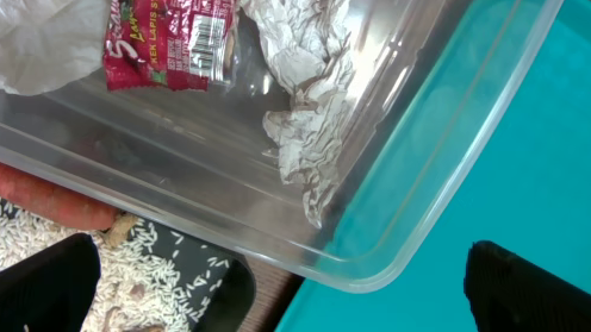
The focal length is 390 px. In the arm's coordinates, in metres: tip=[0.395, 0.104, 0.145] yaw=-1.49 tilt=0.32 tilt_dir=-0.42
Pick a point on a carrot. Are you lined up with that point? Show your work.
Carrot: pixel (45, 199)
Spot straight below the gripper: (245, 132)
Error right in the picture: about -0.109 m
Error up in the picture: about -0.029 m
Picture right, in the arm's axes = (cos(yaw), sin(yaw)) = (cos(-1.49), sin(-1.49)) = (0.081, -0.997)
Picture up, in the arm's axes = (-sin(yaw), cos(yaw)) = (0.997, 0.081)
Move = error right * picture right + error up * picture up = -0.109 * (0.081, -0.997) + (-0.029) * (0.997, 0.081) = (-0.038, 0.106) m
Goal = tip + move = (0.395, 0.104) + (-0.038, 0.106) = (0.357, 0.210) m
Length of the move = sqrt((-0.038)^2 + 0.106^2) = 0.113 m
Lined up (within 0.02 m)? 0.113 >= 0.02, so no
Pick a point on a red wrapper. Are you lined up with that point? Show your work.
Red wrapper: pixel (169, 44)
Spot straight below the gripper: (245, 132)
Error right in the picture: about -0.040 m
Error up in the picture: about 0.052 m
Picture right, in the arm's axes = (cos(yaw), sin(yaw)) = (cos(-1.49), sin(-1.49)) = (0.081, -0.997)
Picture up, in the arm's axes = (-sin(yaw), cos(yaw)) = (0.997, 0.081)
Move = error right * picture right + error up * picture up = -0.040 * (0.081, -0.997) + 0.052 * (0.997, 0.081) = (0.049, 0.044) m
Goal = tip + move = (0.395, 0.104) + (0.049, 0.044) = (0.444, 0.148) m
Length of the move = sqrt(0.049^2 + 0.044^2) = 0.066 m
Lined up (within 0.02 m)? 0.066 >= 0.02, so no
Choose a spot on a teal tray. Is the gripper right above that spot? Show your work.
Teal tray: pixel (559, 196)
Spot straight below the gripper: (245, 132)
Error right in the picture: about 0.231 m
Error up in the picture: about -0.056 m
Picture right, in the arm's axes = (cos(yaw), sin(yaw)) = (cos(-1.49), sin(-1.49)) = (0.081, -0.997)
Picture up, in the arm's axes = (-sin(yaw), cos(yaw)) = (0.997, 0.081)
Move = error right * picture right + error up * picture up = 0.231 * (0.081, -0.997) + (-0.056) * (0.997, 0.081) = (-0.037, -0.235) m
Goal = tip + move = (0.395, 0.104) + (-0.037, -0.235) = (0.358, -0.131) m
Length of the move = sqrt((-0.037)^2 + (-0.235)^2) = 0.238 m
Lined up (within 0.02 m)? 0.238 >= 0.02, so no
